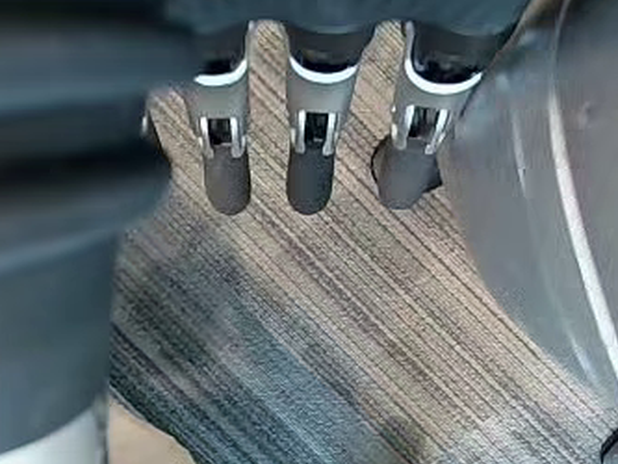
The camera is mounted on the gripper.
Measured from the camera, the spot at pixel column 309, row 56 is 0.126 meters away.
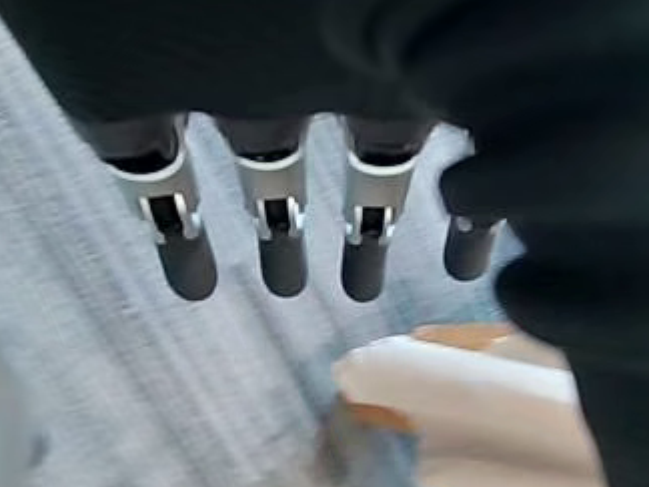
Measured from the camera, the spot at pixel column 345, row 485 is 0.669 meters away.
